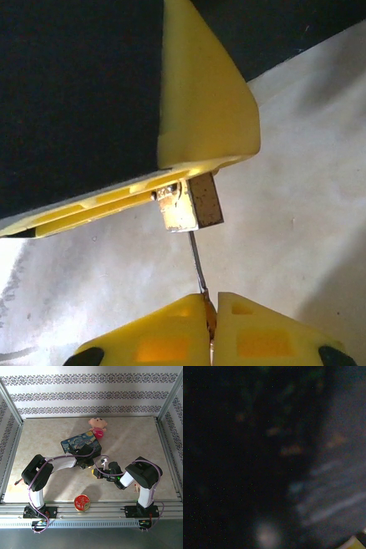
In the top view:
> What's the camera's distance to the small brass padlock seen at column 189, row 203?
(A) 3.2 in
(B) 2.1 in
(A) 3.2 in
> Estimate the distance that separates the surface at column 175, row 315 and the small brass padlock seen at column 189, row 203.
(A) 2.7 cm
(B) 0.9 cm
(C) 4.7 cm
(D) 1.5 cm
(A) 2.7 cm
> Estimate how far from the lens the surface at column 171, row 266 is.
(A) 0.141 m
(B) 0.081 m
(A) 0.141 m
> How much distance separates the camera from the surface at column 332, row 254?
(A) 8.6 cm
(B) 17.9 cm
(A) 8.6 cm
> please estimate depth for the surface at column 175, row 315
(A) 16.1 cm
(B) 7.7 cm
(B) 7.7 cm
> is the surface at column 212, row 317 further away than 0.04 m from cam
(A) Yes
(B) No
(A) Yes
